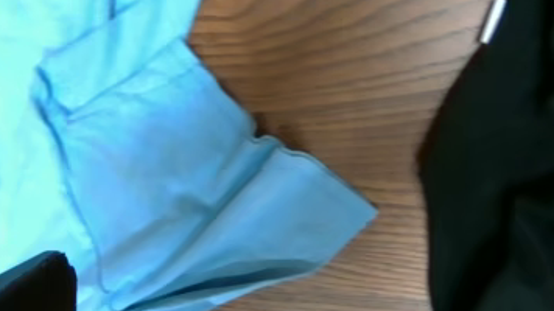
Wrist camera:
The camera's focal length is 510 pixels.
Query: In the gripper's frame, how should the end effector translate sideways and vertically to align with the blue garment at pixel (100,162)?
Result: left by 13.1 centimeters, down by 9.4 centimeters
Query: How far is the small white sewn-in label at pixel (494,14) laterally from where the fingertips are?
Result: right by 9.7 centimeters
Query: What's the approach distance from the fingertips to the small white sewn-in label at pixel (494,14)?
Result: 19.9 centimeters
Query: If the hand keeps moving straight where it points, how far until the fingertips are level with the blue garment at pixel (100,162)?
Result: 18.6 centimeters
